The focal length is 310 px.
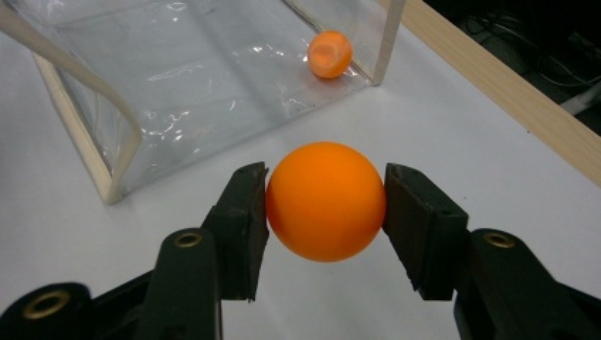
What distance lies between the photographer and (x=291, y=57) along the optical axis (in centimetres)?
29.8

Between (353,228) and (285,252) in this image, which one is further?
(285,252)

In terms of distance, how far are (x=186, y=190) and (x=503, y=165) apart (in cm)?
25.6

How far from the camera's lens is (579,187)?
25.5 cm

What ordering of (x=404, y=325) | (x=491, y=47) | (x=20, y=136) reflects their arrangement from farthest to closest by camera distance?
1. (x=491, y=47)
2. (x=20, y=136)
3. (x=404, y=325)

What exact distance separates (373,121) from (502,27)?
162.7cm

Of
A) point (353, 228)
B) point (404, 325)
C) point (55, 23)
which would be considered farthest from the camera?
point (55, 23)

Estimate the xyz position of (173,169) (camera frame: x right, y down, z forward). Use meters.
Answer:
(-0.091, 0.000, 0.222)

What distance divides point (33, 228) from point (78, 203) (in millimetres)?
27

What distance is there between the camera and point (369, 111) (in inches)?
10.77

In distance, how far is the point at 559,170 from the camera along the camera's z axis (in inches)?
10.31

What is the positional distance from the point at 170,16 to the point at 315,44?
0.524 feet

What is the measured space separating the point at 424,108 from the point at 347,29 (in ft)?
0.380

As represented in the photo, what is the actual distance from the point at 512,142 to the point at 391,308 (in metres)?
0.191

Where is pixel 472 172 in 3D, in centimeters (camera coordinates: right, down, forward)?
(14.2, 0.2, 25.1)

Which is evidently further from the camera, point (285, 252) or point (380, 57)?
point (380, 57)

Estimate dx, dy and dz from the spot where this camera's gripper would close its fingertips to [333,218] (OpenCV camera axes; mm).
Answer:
(0, 6, -36)

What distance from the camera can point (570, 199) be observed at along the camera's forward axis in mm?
248

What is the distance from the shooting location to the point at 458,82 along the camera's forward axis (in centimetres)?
30.6

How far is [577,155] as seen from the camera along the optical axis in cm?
30.0

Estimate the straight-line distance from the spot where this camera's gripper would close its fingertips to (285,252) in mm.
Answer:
102

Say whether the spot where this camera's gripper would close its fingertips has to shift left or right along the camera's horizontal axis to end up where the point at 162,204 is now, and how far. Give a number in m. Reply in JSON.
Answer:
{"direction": "left", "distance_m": 0.102}

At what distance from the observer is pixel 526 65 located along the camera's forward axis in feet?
4.388

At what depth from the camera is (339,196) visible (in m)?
0.075

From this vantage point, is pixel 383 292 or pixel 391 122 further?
pixel 391 122

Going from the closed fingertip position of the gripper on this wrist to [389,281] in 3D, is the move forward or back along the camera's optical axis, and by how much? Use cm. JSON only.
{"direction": "forward", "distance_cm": 8.6}

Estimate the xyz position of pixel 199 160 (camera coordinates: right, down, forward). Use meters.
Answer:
(-0.075, -0.007, 0.228)
